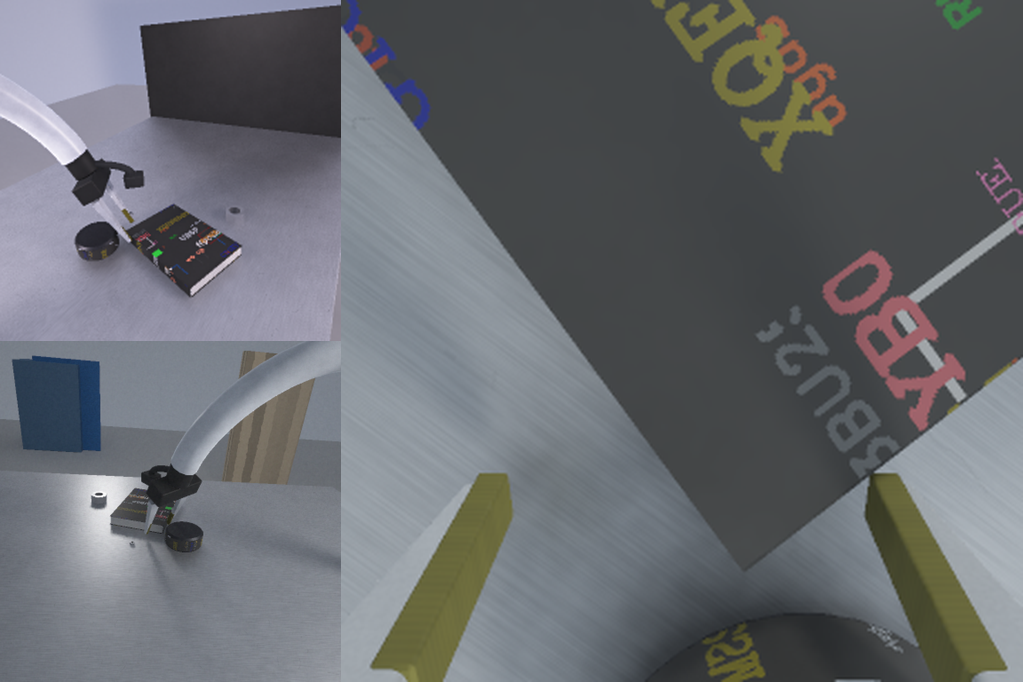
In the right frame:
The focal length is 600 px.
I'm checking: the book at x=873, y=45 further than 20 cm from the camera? no
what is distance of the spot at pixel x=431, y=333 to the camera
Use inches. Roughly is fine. 5 in
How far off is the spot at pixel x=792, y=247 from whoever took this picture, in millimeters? 98 mm
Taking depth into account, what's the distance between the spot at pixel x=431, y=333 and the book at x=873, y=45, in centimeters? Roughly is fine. 9 cm
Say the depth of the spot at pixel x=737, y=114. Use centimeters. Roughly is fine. 10 cm
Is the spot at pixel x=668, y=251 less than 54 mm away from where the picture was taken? no
